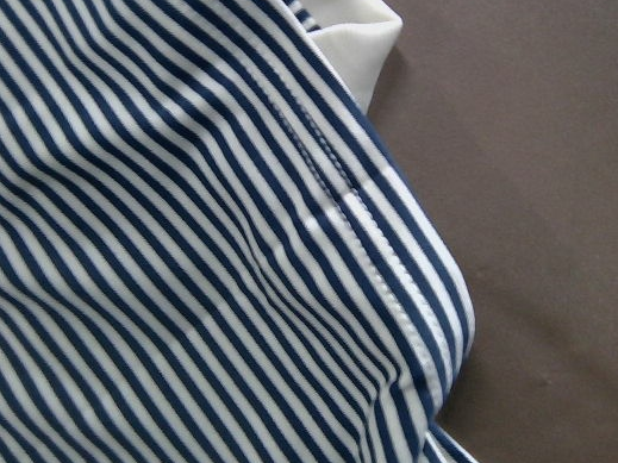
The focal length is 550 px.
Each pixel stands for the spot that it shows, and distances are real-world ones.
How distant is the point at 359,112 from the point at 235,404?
9.0 cm

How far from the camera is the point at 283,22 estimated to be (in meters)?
0.153

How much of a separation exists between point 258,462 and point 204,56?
117mm

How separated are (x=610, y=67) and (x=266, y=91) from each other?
105 millimetres

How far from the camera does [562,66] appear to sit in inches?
6.50

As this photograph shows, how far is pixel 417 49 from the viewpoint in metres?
0.169

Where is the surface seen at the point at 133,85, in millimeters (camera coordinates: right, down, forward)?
(-51, -43, 162)

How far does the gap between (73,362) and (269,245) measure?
7.0 cm

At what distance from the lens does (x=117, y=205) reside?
0.164 meters

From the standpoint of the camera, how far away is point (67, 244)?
0.166 metres

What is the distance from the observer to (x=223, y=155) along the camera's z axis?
0.515ft

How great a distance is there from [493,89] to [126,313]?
129mm

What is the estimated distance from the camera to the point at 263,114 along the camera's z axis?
155mm

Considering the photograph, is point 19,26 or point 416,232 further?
point 19,26

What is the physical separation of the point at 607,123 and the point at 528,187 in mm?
31

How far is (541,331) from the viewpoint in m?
0.161

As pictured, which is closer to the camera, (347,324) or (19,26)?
(347,324)

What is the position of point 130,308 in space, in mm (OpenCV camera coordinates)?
(-52, 23, 163)

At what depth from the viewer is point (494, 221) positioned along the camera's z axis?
0.164 m

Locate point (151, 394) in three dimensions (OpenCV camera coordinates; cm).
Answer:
(-4.6, 4.7, 16.2)

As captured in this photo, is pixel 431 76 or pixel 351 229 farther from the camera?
pixel 431 76
